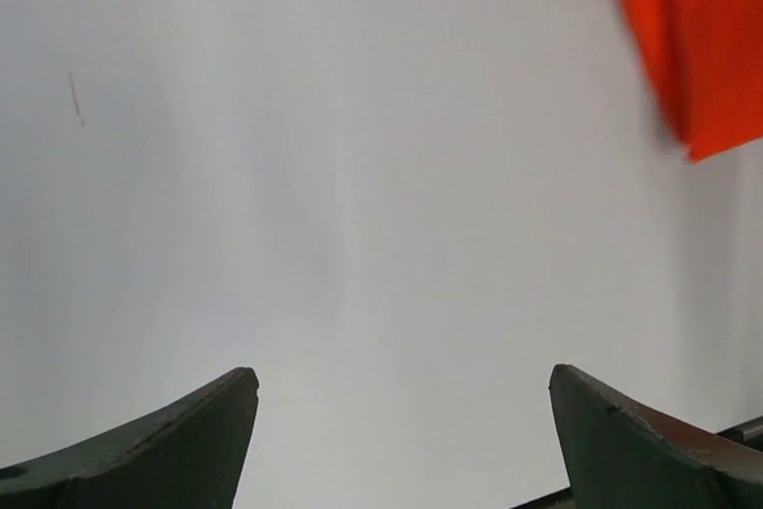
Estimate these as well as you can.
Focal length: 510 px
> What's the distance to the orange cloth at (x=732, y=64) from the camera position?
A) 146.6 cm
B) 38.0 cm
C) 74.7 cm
B)
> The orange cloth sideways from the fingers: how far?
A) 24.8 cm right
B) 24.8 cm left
A)
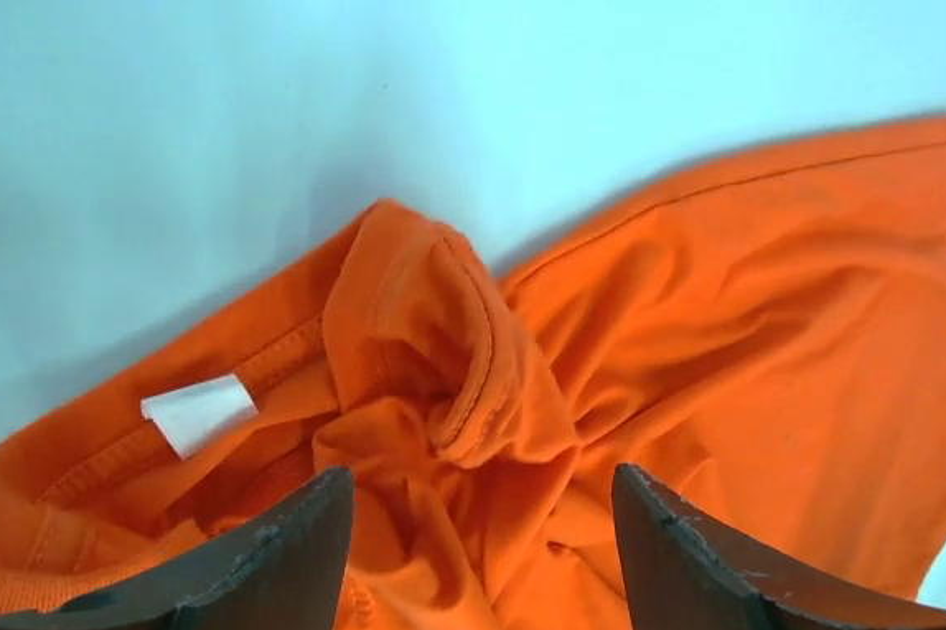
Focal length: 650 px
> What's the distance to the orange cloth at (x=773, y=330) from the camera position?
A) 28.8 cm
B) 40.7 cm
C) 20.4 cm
A)
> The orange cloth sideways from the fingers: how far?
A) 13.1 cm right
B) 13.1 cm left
A)
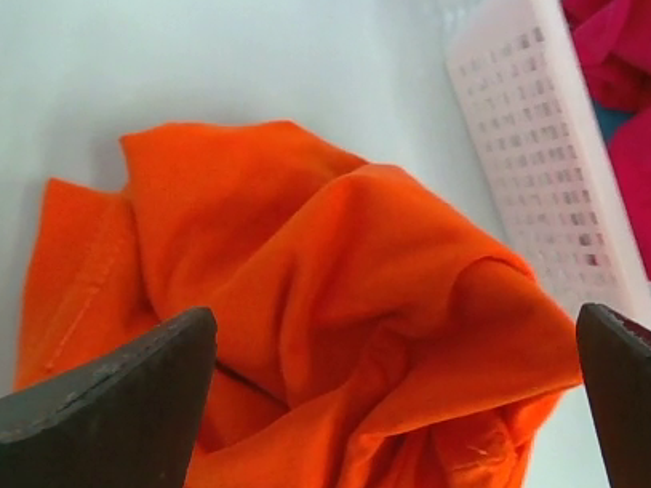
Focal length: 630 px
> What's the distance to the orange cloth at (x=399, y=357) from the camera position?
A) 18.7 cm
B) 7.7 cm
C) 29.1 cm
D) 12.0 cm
A)
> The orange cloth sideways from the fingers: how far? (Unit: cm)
0.1 cm right
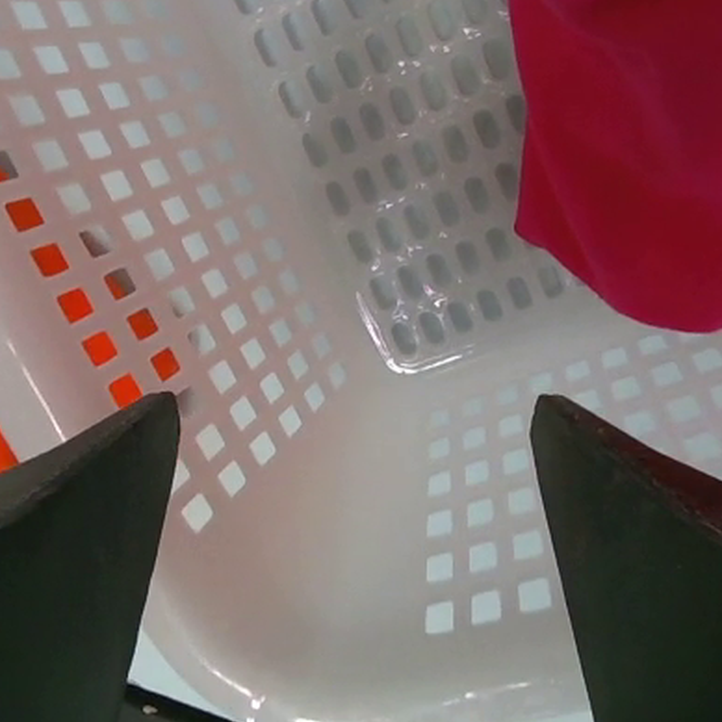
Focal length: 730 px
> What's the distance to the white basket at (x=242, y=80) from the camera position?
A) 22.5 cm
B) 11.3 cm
A)
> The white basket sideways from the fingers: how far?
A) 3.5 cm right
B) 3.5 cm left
B)
